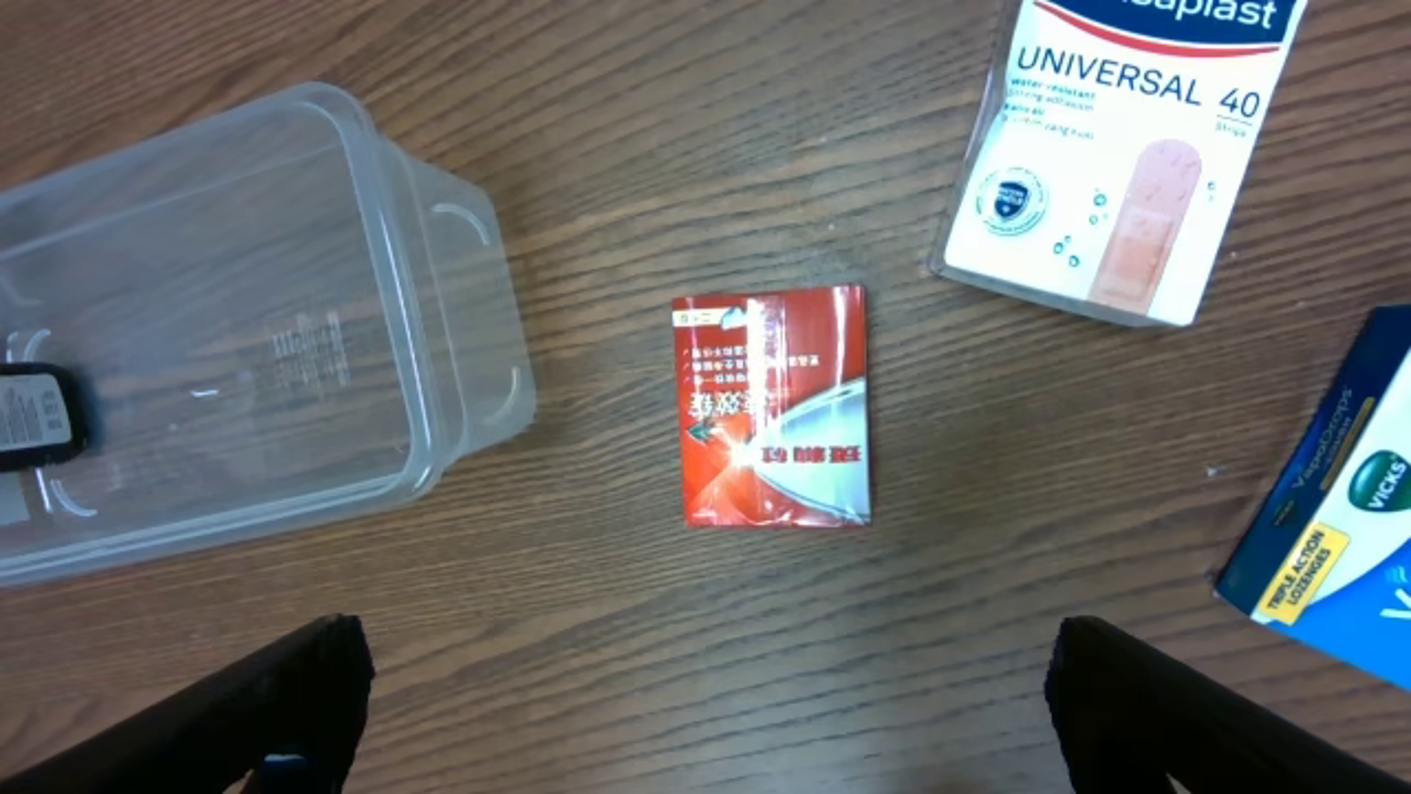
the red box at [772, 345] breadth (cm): 6.7
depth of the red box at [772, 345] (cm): 25.8
